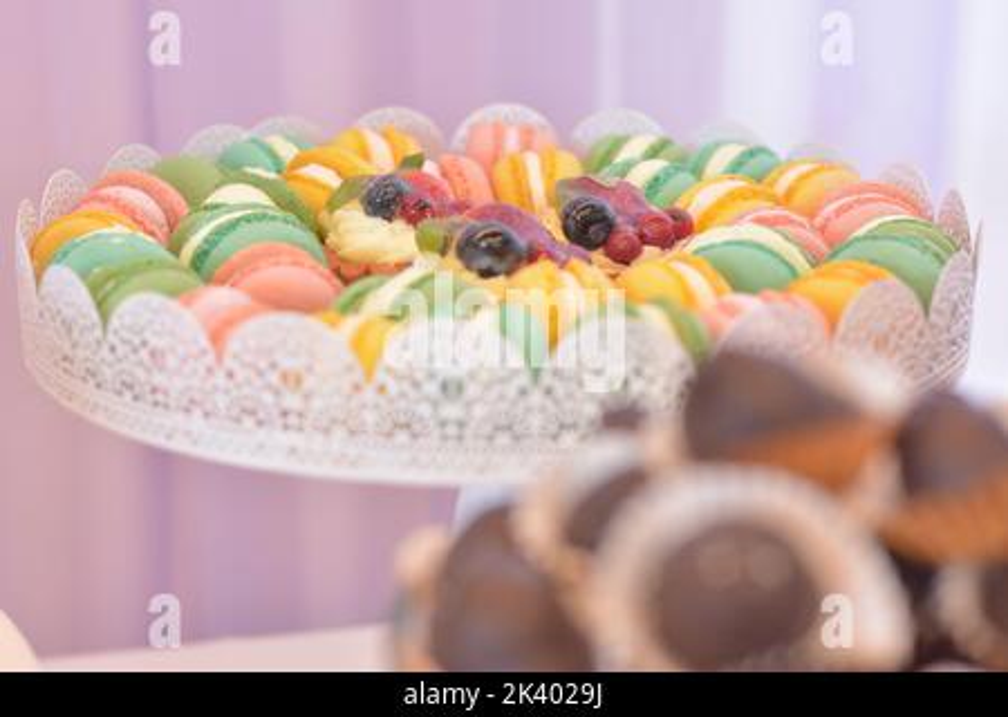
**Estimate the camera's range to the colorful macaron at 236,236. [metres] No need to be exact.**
I'd estimate 0.81 meters.

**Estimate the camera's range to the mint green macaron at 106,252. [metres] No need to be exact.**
I'd estimate 0.79 meters.

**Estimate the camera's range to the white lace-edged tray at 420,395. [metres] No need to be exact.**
I'd estimate 0.70 meters.

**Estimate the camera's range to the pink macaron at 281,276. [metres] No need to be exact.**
I'd estimate 0.77 meters.

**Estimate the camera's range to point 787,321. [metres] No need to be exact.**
I'd estimate 0.72 meters.

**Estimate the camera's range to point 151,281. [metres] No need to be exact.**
I'd estimate 0.76 meters.

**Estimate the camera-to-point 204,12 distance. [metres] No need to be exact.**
It's roughly 1.08 meters from the lens.

